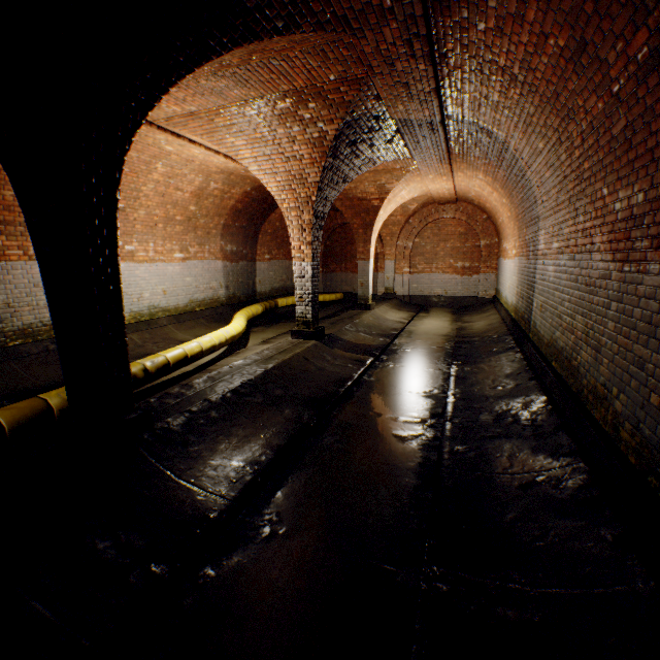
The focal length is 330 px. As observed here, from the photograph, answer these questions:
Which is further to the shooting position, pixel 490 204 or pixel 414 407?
pixel 490 204

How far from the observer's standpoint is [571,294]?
4.32 metres

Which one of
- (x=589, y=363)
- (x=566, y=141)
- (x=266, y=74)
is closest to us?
(x=589, y=363)

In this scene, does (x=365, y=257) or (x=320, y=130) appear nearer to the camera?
(x=320, y=130)

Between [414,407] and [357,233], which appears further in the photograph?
[357,233]

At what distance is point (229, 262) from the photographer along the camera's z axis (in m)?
12.4

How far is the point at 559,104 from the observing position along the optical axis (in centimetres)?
365

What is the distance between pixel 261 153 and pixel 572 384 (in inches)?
254

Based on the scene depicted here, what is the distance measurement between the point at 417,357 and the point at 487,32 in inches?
233

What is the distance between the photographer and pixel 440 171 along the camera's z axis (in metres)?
9.32

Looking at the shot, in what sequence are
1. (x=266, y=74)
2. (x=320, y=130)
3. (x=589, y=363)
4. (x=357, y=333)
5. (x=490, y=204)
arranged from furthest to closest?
1. (x=490, y=204)
2. (x=357, y=333)
3. (x=320, y=130)
4. (x=266, y=74)
5. (x=589, y=363)

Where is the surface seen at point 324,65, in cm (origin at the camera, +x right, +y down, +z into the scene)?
(-8, -352, 439)

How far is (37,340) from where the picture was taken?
22.8 ft

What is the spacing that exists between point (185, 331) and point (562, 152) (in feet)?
31.4

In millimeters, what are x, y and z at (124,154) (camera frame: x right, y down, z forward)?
(-1970, -1684, 3160)

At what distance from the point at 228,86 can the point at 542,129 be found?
4465 mm

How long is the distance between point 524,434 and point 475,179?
847 centimetres

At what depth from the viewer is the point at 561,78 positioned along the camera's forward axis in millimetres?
3318

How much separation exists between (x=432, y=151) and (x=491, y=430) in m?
6.33

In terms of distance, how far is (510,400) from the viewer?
4844 millimetres

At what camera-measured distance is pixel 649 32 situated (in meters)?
2.13

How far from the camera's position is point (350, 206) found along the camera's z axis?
37.1 feet

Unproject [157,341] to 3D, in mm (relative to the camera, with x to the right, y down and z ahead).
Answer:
(-4646, 319, 8875)
